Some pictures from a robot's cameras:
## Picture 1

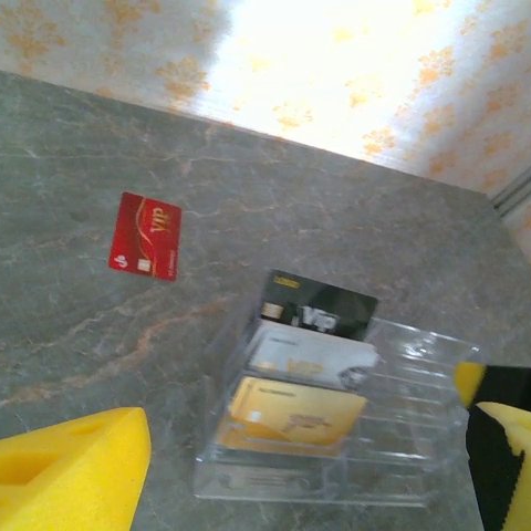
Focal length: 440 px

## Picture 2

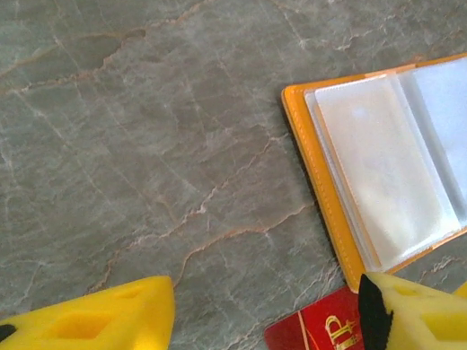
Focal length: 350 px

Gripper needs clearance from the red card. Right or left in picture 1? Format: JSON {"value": "right"}
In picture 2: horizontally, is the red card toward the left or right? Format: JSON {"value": "right"}
